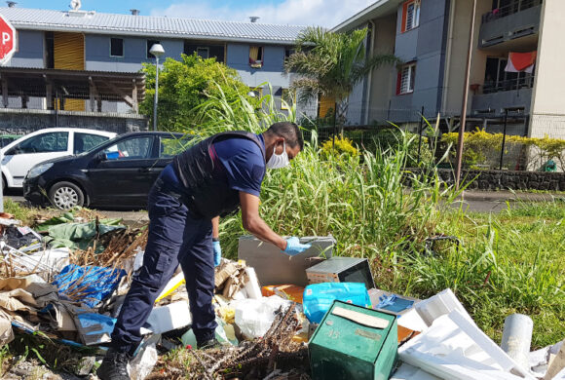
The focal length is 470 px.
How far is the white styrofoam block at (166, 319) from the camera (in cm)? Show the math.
Edges: (140, 329), (191, 317)
True size: about 37.0 cm
Size in pixels = sqrt((191 - 140)^2 + (329 - 317)^2) = 52 px
Distance from the camera = focal length * true size / size in pixels = 470 * 37.0 / 52 = 334.4 cm
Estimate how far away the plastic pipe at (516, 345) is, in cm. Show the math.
Edges: (522, 314), (518, 365)
True size: about 32.5 cm
Size in pixels = sqrt((522 - 518)^2 + (365 - 314)^2) = 51 px
Distance from the camera = focal length * true size / size in pixels = 470 * 32.5 / 51 = 299.5 cm
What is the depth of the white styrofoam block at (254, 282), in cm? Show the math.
Edges: (246, 266), (255, 298)
True size: about 28.8 cm
Size in pixels = sqrt((255 - 246)^2 + (298 - 266)^2) = 33 px
Distance from the camera = focal length * true size / size in pixels = 470 * 28.8 / 33 = 410.2 cm
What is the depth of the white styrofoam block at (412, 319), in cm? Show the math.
Edges: (406, 311), (420, 331)
True size: about 17.7 cm
Size in pixels = sqrt((420 - 406)^2 + (331 - 311)^2) = 24 px
Distance from the camera = focal length * true size / size in pixels = 470 * 17.7 / 24 = 346.6 cm
